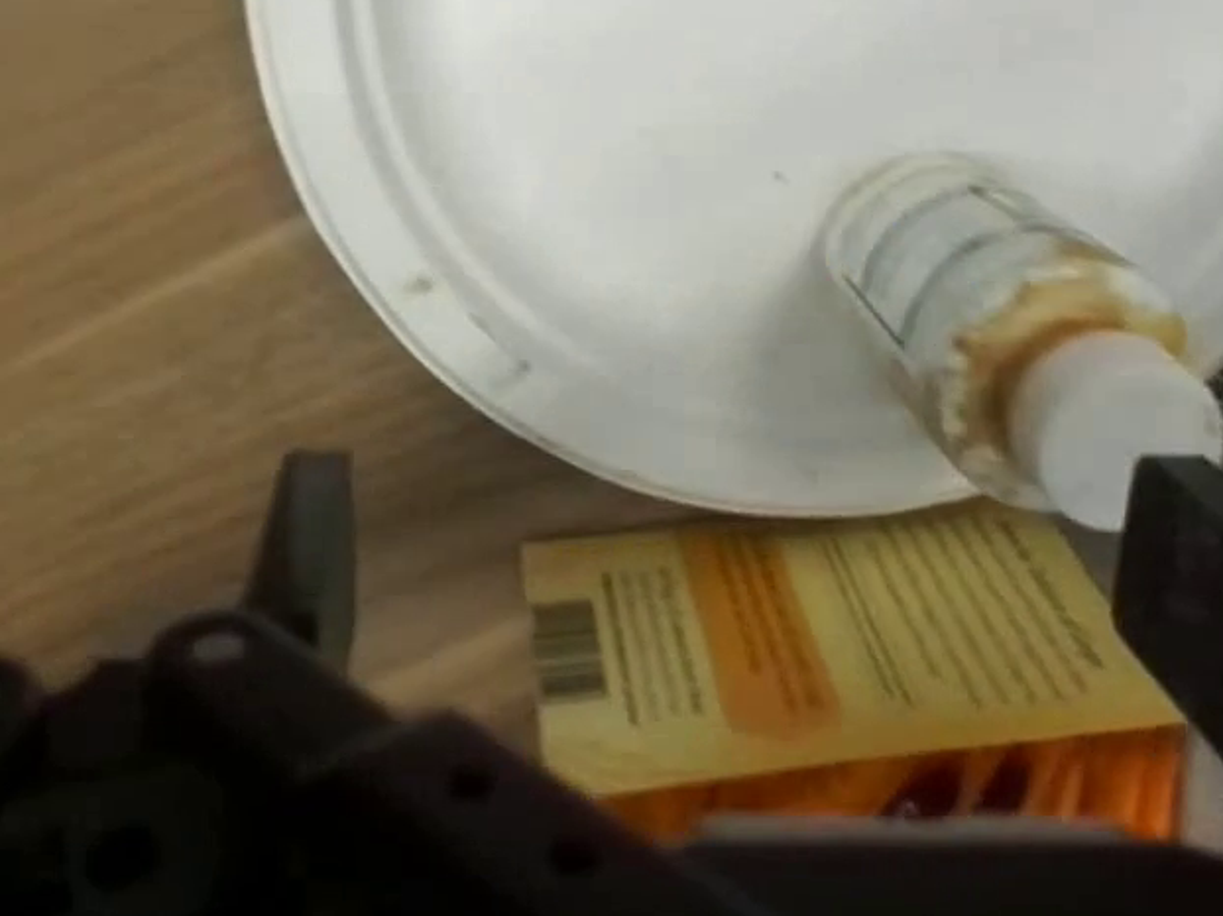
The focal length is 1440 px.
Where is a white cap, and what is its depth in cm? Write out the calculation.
Pixel: (1115, 407)
Endpoints: (1029, 477), (1186, 368)
Size in the image = √((1186 - 1029)² + (477 - 368)²) = 191 px
Real size ≈ 2.6 cm
Depth = focal length · real size / size in the image = 1440 · 2.6 / 191 = 19.6 cm
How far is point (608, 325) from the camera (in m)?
0.29
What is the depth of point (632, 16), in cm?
27.3
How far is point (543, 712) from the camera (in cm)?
26.4
